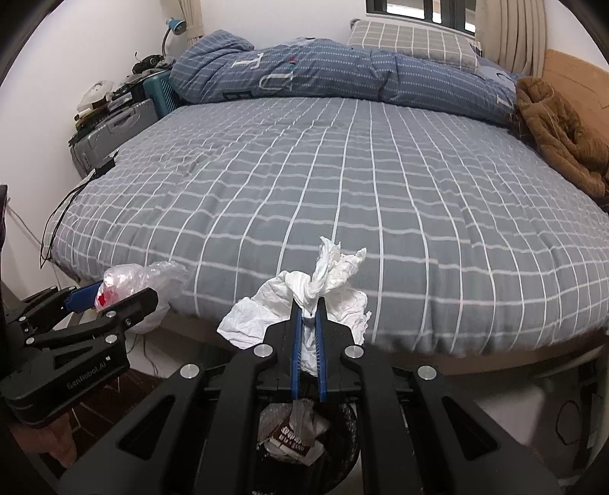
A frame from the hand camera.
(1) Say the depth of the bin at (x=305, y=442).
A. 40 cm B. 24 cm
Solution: A
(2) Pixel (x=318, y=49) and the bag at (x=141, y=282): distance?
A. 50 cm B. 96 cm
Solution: B
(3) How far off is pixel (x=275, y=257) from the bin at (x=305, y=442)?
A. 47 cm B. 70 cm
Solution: A
